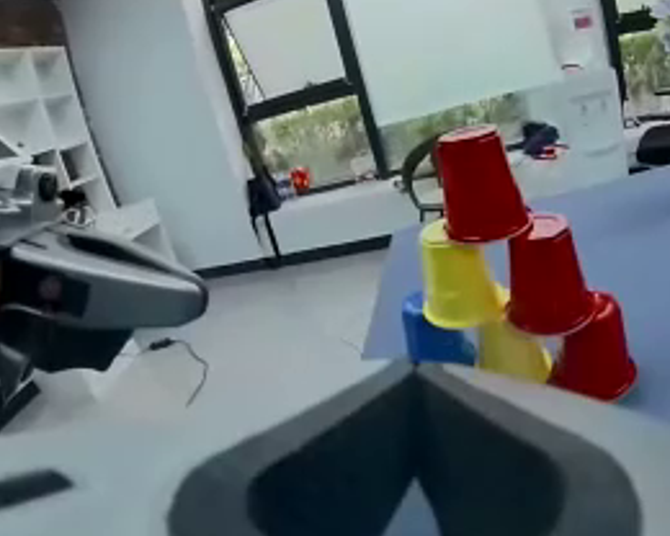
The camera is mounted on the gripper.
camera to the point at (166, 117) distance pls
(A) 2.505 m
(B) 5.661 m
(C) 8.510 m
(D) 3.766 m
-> (A) 2.505 m
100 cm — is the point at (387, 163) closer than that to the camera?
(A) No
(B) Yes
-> (A) No
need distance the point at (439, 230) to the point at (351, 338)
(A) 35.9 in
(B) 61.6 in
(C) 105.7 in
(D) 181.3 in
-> (B) 61.6 in
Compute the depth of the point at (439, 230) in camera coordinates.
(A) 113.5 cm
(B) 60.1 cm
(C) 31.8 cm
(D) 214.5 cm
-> (C) 31.8 cm
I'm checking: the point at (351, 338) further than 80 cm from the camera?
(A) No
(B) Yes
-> (B) Yes
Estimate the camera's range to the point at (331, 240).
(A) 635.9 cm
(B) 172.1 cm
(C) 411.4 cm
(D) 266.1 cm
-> (D) 266.1 cm
